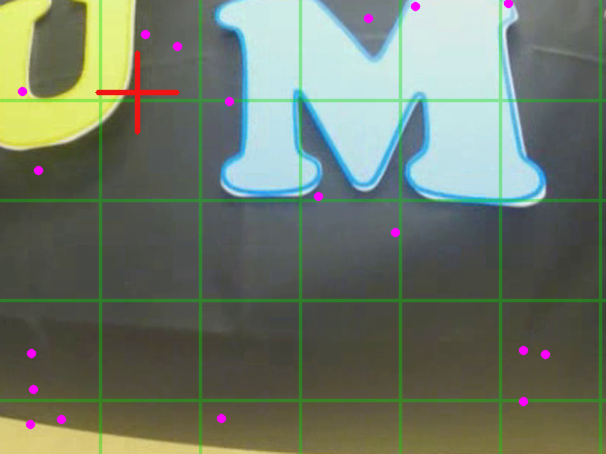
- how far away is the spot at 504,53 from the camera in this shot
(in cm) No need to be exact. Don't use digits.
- Forty-nine centimetres.
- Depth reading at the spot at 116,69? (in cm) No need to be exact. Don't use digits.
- Fifty-six centimetres.
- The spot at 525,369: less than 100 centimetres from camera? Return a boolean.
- True
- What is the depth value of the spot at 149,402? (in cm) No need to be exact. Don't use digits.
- Fifty-six centimetres.
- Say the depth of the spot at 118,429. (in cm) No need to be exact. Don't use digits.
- Fifty-six centimetres.
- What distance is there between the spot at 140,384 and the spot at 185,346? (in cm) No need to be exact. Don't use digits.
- Nine centimetres.
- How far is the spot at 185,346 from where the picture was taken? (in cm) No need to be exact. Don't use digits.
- Fifty-five centimetres.
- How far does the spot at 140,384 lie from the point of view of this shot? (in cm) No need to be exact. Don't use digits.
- Fifty-six centimetres.
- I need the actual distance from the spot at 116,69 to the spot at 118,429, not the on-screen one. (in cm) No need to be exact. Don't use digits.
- Fifty-five centimetres.
